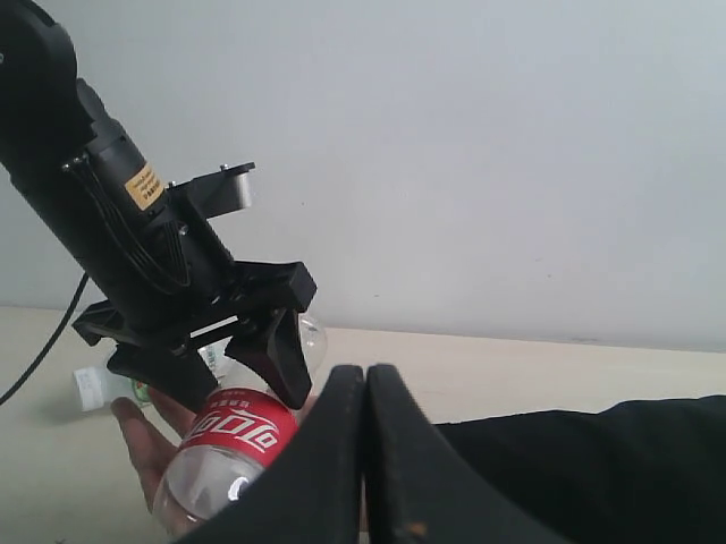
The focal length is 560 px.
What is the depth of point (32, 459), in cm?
49.5
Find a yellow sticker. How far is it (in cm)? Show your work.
Position in the image: (141, 183)
Edges: (135, 176), (155, 200)
Size in the image = √((155 - 135)² + (200 - 176)²) = 31 px
Actual size ≈ 1.5 cm
Depth = focal length × actual size / size in the image = 560 × 1.5 / 31 = 27.1 cm
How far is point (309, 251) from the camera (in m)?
0.71
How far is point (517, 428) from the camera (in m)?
0.27
